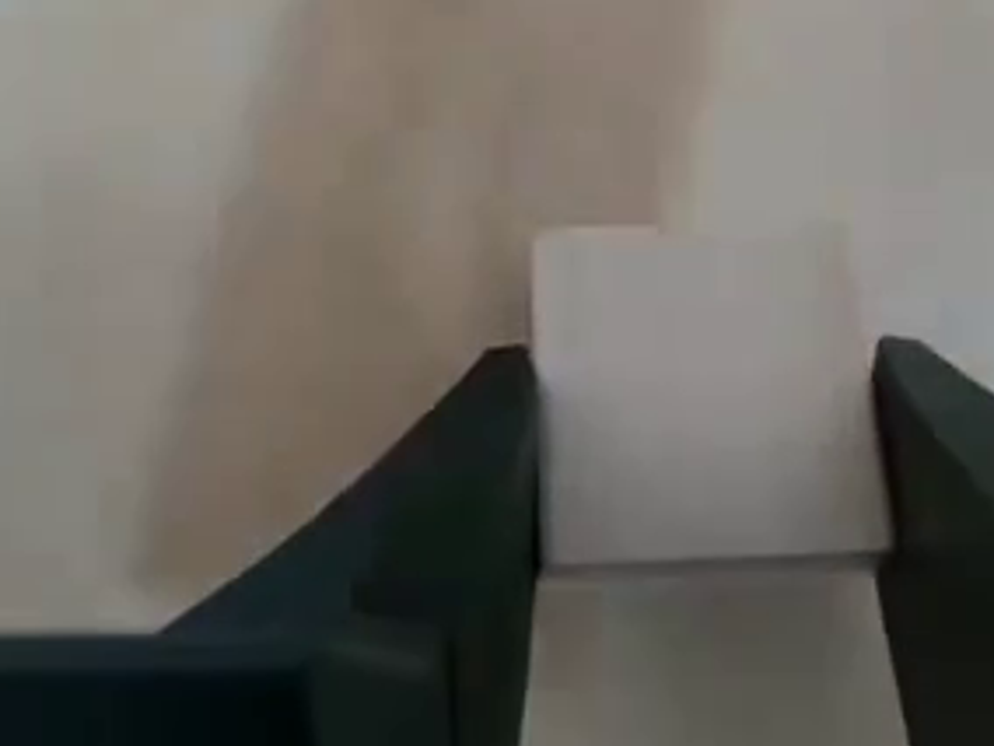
0.5 in of clearance, enough for the plain wood block at pixel x=712, y=464?

no

